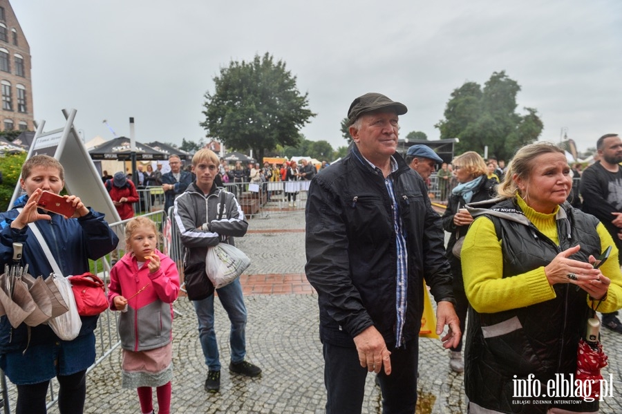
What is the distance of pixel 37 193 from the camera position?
1.98 m

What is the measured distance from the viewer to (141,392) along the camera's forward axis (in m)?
2.67

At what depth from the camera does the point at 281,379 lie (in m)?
3.29

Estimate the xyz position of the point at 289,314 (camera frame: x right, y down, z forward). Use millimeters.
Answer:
(-272, 1390, 4770)

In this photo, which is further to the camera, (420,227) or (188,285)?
(188,285)

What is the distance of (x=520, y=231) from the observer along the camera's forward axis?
1.86m

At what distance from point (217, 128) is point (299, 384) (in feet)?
94.0

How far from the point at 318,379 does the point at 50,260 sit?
7.55ft

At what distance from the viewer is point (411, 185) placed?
210 centimetres

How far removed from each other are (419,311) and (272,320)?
2.91m

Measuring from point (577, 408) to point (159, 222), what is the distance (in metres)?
5.64

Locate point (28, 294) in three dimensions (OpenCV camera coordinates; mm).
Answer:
(-1473, 458, 1931)

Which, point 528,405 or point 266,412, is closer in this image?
point 528,405

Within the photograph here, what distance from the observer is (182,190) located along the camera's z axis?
6699 millimetres

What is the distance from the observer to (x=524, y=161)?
2.00 metres

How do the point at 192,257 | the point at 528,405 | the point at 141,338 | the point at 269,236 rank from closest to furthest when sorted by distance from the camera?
1. the point at 528,405
2. the point at 141,338
3. the point at 192,257
4. the point at 269,236

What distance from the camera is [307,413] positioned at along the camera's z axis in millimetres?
2812

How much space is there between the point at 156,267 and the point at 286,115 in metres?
27.5

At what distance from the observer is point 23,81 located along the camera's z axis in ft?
119

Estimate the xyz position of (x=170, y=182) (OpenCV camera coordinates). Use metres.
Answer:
(-3.23, -0.55, 8.48)

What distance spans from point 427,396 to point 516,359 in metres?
1.43

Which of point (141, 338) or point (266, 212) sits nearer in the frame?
point (141, 338)

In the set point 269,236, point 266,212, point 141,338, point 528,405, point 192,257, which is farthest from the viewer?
point 266,212
